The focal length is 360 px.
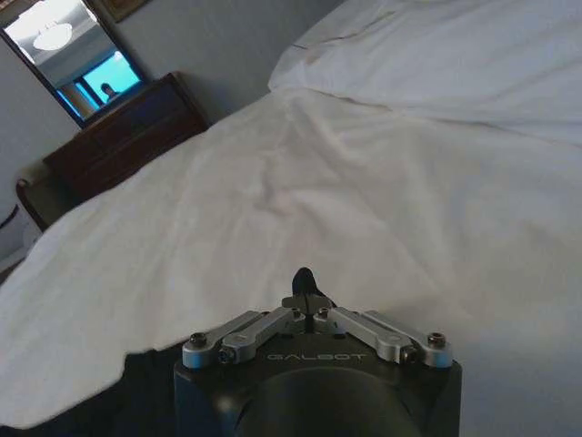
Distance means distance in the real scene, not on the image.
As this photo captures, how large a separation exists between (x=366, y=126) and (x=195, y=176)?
0.382m

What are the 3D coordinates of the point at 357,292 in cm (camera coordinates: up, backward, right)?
(-5.5, -27.8, 5.5)

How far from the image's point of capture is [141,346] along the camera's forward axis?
365 millimetres

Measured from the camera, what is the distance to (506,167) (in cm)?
29.1

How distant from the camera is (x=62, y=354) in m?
0.432

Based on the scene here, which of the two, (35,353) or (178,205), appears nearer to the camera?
(35,353)

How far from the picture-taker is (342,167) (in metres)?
0.459

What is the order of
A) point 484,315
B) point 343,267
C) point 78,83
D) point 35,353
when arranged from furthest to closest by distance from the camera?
point 78,83 → point 35,353 → point 343,267 → point 484,315

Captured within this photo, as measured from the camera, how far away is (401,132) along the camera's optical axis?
43.1 centimetres

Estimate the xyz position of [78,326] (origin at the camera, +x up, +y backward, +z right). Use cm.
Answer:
(-13.9, -47.1, -27.7)

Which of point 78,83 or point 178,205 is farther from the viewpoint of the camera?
point 78,83

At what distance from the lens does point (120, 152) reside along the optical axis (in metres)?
2.671

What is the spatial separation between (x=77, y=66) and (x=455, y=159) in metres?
3.262

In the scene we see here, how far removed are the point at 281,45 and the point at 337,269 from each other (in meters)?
3.119

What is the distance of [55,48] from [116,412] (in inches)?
128.52

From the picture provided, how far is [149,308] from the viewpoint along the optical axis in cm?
41.4

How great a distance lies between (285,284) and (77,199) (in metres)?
3.228

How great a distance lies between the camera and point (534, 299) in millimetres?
195

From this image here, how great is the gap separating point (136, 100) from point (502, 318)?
9.172ft

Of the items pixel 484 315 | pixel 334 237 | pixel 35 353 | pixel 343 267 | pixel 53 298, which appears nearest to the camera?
pixel 484 315

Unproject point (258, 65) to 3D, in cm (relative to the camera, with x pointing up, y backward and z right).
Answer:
(134.9, -306.0, -24.3)

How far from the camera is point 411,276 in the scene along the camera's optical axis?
0.262 metres
